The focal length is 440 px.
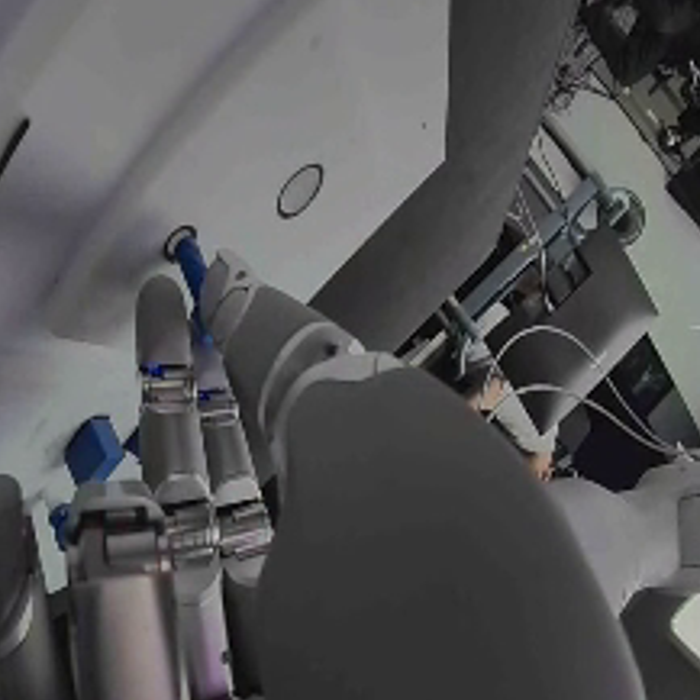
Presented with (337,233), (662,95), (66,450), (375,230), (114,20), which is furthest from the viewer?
(662,95)

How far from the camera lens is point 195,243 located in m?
0.129

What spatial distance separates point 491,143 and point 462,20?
5.74 inches

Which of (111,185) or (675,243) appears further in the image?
(675,243)

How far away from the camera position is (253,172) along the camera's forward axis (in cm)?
13.9

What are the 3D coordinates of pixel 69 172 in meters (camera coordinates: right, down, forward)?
(-0.065, -0.036, 0.088)

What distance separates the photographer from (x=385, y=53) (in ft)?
0.486

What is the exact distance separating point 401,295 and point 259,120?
32.3 cm

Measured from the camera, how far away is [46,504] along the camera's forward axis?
0.579 feet

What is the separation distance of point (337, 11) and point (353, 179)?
0.081 m

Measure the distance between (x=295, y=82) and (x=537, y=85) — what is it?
235 mm

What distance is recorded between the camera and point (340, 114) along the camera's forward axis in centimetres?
15.4

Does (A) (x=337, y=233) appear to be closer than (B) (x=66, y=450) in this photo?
No

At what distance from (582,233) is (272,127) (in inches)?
64.64

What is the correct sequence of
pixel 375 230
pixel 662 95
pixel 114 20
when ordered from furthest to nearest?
pixel 662 95
pixel 375 230
pixel 114 20

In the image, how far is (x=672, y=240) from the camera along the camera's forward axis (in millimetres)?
2516

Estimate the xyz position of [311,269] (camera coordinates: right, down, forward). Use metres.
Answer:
(-0.020, -0.035, 0.232)

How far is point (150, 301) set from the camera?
0.402ft

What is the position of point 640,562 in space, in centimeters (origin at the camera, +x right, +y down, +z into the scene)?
(24.6, 13.1, 29.9)

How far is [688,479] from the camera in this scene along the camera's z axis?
0.360 metres

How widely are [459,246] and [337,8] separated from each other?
1.225 feet

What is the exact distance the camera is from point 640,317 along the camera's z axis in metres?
1.398

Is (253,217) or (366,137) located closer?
(253,217)
